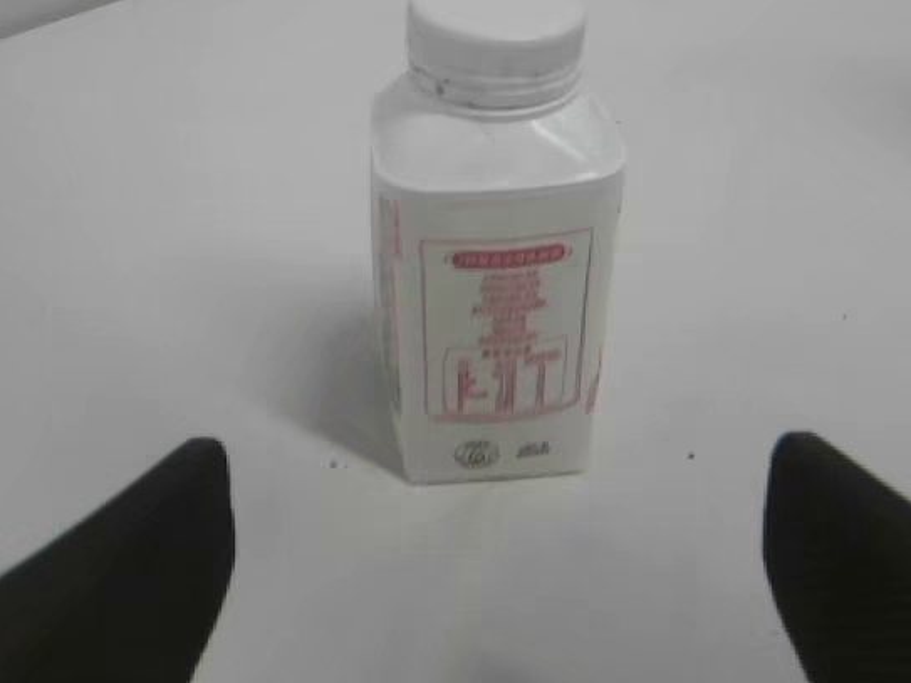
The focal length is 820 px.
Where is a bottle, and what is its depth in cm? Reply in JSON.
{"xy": [499, 158], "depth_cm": 19.0}
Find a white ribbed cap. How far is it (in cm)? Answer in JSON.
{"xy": [494, 36], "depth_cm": 18.3}
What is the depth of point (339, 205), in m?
0.360
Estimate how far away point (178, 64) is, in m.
0.465
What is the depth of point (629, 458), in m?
0.256
